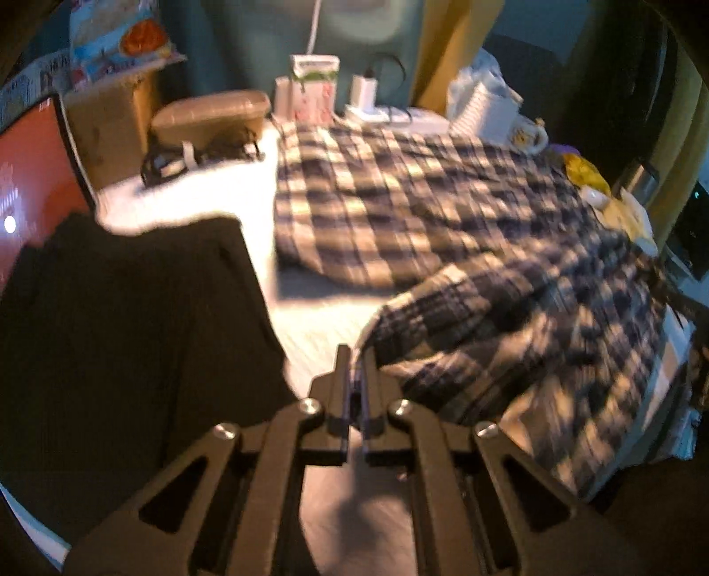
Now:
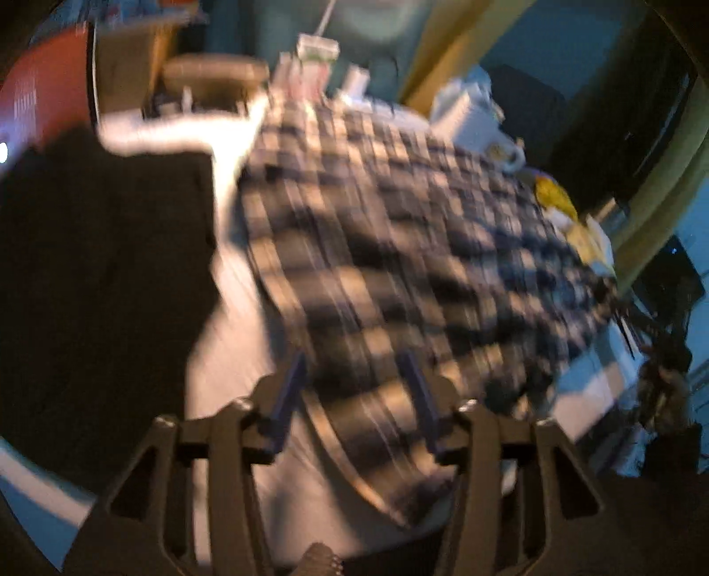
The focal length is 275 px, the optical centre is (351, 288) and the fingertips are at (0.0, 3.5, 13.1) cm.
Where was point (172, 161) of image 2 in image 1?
[190, 232]
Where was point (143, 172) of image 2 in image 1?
[161, 249]
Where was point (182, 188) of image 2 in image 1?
[211, 262]
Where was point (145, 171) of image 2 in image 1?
[163, 248]
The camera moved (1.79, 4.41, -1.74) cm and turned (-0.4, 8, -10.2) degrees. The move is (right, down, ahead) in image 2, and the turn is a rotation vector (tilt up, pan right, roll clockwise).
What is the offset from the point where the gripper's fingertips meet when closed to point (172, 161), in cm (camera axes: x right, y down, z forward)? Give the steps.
Same point in image 1: (190, 232)
Lens distortion: too large to triangulate
Estimated depth ~ 15.6 cm
Right of the camera ~ -13.4 cm
Down from the camera ~ -9.4 cm
From the fingertips = (right, down, depth) - fingertips = (-13.4, -9.4, 15.6) - (0.0, 3.5, 13.1) = (-13.4, -12.9, 2.5) cm
If I closed now, would that point be between the fingertips? no
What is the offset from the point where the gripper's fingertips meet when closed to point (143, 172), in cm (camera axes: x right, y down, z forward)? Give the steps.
Same point in image 1: (161, 249)
Lens distortion: too large to triangulate
Estimated depth ~ 14.4 cm
Right of the camera ~ -15.2 cm
Down from the camera ~ -8.5 cm
From the fingertips = (right, down, depth) - fingertips = (-15.2, -8.5, 14.4) - (0.0, 3.5, 13.1) = (-15.2, -12.0, 1.3) cm
If I closed now, would that point be between the fingertips? no
